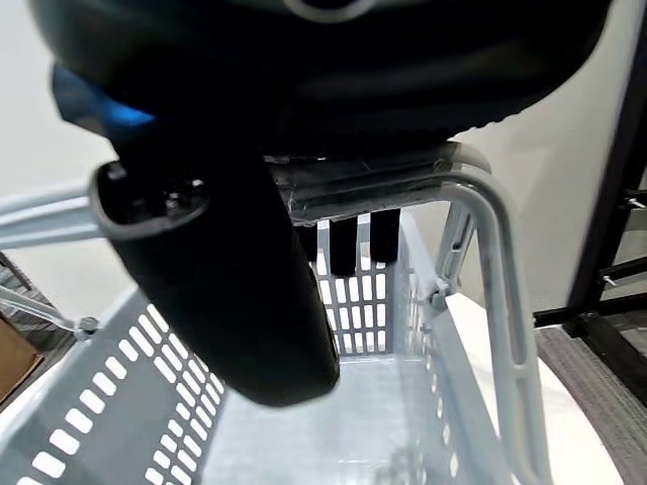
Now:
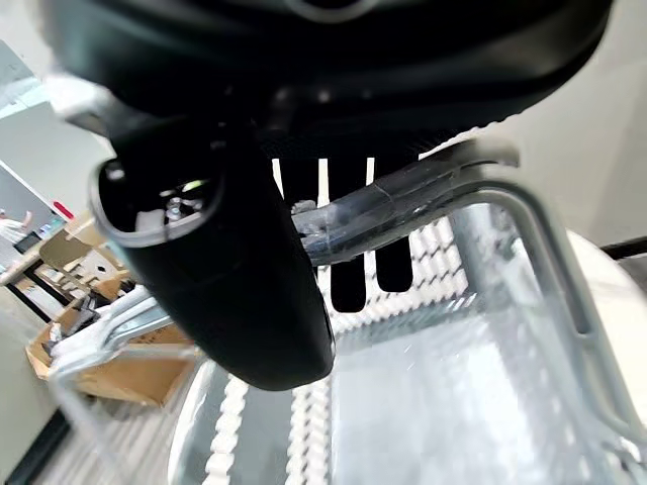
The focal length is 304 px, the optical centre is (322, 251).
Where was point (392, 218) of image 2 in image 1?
moved
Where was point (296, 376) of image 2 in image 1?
on the gripper
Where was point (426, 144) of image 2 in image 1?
on the gripper
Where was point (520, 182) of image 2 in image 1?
moved
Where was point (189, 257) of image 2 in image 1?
on the gripper
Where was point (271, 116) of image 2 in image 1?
on the gripper
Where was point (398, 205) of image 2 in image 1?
moved
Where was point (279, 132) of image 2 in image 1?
on the gripper
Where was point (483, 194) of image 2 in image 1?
moved
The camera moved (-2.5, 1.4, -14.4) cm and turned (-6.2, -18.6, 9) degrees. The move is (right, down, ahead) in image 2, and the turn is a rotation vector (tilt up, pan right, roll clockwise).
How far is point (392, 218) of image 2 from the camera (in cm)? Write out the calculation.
In image 1: it moved, so can't triangulate
Depth ≈ 8.9 cm
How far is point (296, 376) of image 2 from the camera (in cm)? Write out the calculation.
In image 1: it moves with the camera, so can't triangulate
Depth ≈ 7.9 cm
